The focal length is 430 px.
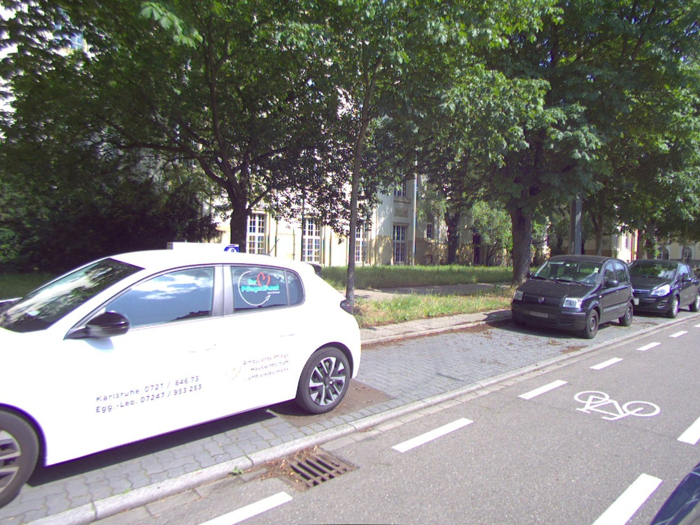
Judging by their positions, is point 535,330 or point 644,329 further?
point 644,329

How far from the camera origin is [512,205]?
45.3ft

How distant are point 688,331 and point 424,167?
9.04 meters

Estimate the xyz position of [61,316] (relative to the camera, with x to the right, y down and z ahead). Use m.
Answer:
(-1.89, 0.34, 2.88)

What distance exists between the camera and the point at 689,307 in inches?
527

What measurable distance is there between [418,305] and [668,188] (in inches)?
468

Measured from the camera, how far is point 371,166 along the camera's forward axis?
48.5 ft

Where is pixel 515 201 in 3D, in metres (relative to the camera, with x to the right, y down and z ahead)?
(5.32, -1.88, 13.86)

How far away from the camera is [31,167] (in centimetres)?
1152

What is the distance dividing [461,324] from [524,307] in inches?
50.7

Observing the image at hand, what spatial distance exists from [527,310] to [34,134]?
11373 millimetres

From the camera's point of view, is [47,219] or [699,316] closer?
[699,316]

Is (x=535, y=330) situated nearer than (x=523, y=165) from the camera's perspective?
Yes

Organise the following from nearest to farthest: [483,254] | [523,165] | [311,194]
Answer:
[523,165]
[311,194]
[483,254]

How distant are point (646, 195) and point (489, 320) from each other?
51.8 feet

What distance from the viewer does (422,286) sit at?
16.0 metres

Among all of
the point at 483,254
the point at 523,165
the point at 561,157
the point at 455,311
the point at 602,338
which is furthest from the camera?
the point at 483,254

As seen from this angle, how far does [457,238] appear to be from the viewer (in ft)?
114

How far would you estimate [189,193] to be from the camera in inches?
760

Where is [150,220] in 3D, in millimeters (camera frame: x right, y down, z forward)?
(-7985, -1638, 17485)

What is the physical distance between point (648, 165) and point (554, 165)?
599 centimetres

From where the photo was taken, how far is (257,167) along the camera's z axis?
16361 millimetres

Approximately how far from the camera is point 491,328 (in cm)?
856
